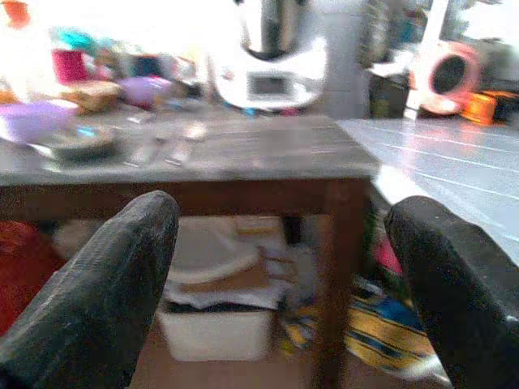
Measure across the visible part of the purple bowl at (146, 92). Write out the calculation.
Actual size ≈ 11.5 cm
Edges: (123, 92), (167, 92)
Size in the image = 167 − 123 = 44 px
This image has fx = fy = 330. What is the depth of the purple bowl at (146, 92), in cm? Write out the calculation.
Distance = focal length × actual size / size in the image = 330 × 11.5 / 44 = 86.2 cm
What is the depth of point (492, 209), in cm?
34.2
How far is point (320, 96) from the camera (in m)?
0.81
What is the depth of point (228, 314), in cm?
87.6
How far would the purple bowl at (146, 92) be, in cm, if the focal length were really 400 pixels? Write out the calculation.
Distance = focal length × actual size / size in the image = 400 × 11.5 / 44 = 104.5 cm
